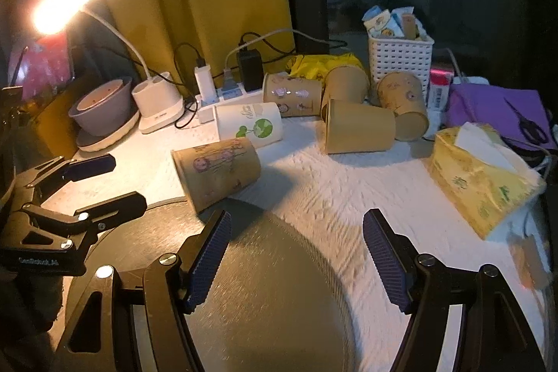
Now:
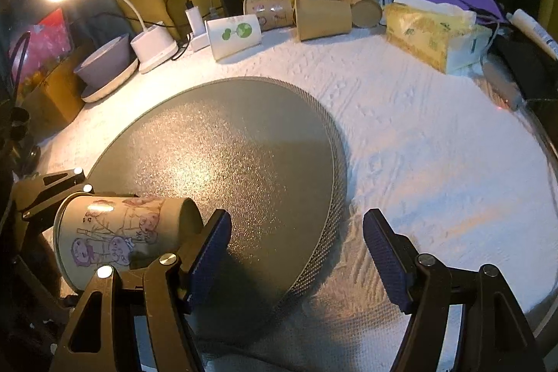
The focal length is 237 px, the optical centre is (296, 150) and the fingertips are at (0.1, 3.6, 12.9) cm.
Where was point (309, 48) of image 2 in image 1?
[337, 169]
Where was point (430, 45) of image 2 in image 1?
[479, 211]
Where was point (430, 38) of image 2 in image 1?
[482, 204]
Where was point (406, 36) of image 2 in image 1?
[455, 185]
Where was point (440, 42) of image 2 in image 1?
[492, 215]
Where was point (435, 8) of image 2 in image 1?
[496, 159]
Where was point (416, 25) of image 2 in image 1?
[471, 179]
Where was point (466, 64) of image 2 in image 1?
[508, 221]
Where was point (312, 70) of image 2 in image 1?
[338, 216]
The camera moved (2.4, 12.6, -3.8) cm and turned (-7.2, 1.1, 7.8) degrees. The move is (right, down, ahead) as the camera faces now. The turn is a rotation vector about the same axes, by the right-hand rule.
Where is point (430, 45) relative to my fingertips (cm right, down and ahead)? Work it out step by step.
Match in image 1: (479, 211)
Lens distortion: too large to triangulate
Estimated depth ≈ 21.5 cm
Right of the camera ≈ 14.9 cm
Down from the camera ≈ -11.7 cm
Offset = (right, down, depth) − fingertips = (14.9, -11.7, 21.5) − (0.1, 3.6, 12.9) = (14.8, -15.3, 8.6) cm
Between the fingers? no
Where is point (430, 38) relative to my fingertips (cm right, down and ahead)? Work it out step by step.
Match in image 1: (482, 204)
Lens distortion: too large to triangulate
Estimated depth ≈ 21.0 cm
Right of the camera ≈ 14.8 cm
Down from the camera ≈ -12.3 cm
Offset = (right, down, depth) − fingertips = (14.8, -12.3, 21.0) − (0.1, 3.6, 12.9) = (14.7, -15.9, 8.1) cm
Between the fingers? no
